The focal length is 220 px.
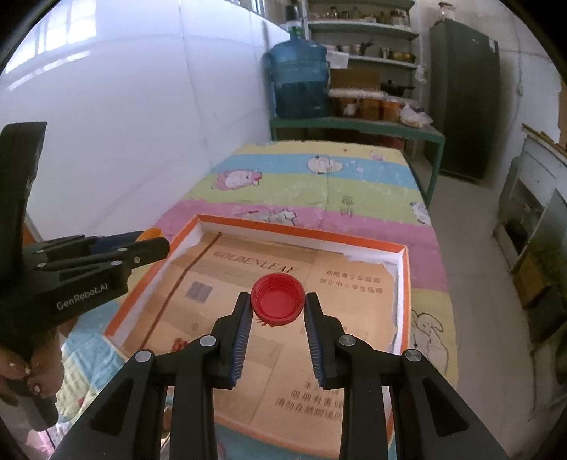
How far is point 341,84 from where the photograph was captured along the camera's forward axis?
79.6 centimetres

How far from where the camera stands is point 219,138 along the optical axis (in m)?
0.558

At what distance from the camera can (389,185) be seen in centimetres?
39.5

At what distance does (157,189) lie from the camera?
15.18 inches

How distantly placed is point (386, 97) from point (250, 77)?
1.961ft

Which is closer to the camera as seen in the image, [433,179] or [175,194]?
[175,194]

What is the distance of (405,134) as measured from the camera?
0.739m

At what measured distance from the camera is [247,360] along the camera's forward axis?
0.184 meters

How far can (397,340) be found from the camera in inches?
6.76

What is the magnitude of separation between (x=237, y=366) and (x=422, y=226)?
343 mm

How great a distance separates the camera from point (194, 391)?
0.050 meters

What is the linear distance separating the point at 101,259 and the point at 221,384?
101 mm

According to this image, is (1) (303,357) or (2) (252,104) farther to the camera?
(2) (252,104)

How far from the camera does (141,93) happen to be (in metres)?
0.279

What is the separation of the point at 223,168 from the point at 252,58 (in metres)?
0.532

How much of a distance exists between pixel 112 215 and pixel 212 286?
23.3cm

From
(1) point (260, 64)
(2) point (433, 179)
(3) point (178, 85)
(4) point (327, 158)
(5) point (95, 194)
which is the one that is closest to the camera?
(5) point (95, 194)

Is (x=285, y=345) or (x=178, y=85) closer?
(x=285, y=345)

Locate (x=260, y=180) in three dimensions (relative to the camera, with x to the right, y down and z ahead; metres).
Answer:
(-0.042, -0.129, 0.449)

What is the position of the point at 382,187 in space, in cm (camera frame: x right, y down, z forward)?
(20.4, -11.0, 39.1)

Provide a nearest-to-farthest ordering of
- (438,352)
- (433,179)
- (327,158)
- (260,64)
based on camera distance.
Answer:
(438,352), (327,158), (260,64), (433,179)

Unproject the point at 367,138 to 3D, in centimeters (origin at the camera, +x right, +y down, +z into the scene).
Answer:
(63.0, -75.2, 136.2)

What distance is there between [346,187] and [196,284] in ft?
1.035
